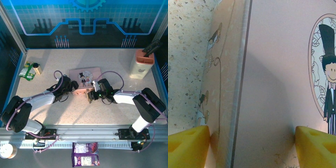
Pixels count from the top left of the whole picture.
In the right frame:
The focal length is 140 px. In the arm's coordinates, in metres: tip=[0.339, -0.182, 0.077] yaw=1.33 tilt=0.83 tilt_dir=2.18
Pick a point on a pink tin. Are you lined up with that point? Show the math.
Pink tin: at (270, 88)
Where the gripper would land if lowered vertically: (251, 133)
Gap right in the picture: about 0.006 m
Gap up in the picture: about 0.030 m
Picture right, in the arm's axes = (cos(yaw), sin(yaw)) = (cos(1.33), sin(1.33)) = (0.238, 0.971)
Picture up, in the arm's axes = (-sin(yaw), cos(yaw)) = (-0.971, 0.238)
Move = gap right * picture right + gap up * picture up = 0.006 * (0.238, 0.971) + 0.030 * (-0.971, 0.238) = (-0.028, 0.013) m
Target = tip + move = (0.339, -0.182) + (-0.028, 0.013) = (0.311, -0.169) m
Distance to move = sqrt((-0.028)^2 + 0.013^2) = 0.031 m
Lined up (within 0.02 m)? 0.031 >= 0.02, so no
